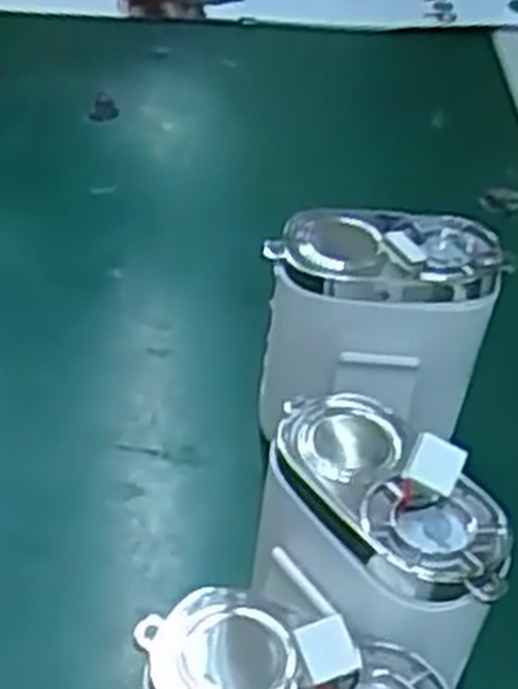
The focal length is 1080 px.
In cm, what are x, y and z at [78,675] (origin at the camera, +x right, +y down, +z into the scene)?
(-5.3, 9.7, 30.7)

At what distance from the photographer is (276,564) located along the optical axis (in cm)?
27.7

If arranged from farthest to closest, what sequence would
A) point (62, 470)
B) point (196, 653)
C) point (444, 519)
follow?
point (62, 470), point (444, 519), point (196, 653)

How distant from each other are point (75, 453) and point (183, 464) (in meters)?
0.038

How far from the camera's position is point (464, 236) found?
334mm

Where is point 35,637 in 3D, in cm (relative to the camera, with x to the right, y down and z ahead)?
(-6.8, 8.9, 31.7)

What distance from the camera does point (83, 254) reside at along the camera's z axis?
48.7cm

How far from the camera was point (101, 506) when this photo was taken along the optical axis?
35.7 centimetres

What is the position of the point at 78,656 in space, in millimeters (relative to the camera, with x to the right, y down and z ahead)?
(-54, 93, 311)

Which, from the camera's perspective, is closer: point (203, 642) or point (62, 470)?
point (203, 642)

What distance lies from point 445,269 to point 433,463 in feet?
0.292

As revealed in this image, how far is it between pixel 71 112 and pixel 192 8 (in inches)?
4.44

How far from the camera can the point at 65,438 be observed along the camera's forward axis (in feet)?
1.256

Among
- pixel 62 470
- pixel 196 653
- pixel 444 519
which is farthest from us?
pixel 62 470

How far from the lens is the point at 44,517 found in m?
0.355

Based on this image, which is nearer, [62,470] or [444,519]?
[444,519]

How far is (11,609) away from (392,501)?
0.438 ft

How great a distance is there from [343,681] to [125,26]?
0.463 metres

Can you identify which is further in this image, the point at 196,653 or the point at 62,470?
the point at 62,470

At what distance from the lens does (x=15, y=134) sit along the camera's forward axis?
0.529 metres

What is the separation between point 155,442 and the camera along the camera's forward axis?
1.239 ft

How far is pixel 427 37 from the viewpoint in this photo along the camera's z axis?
595 millimetres

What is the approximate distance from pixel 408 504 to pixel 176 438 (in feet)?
0.447
